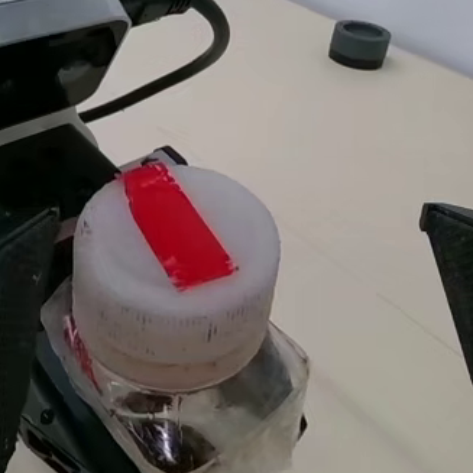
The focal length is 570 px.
Where would you grab the bottle at (165, 337), its left or right side, to pull it in toward the middle of the image?
right
Which side of the frame should the arm head for if it wants to touch the bottle at (165, 337): right or left?
left
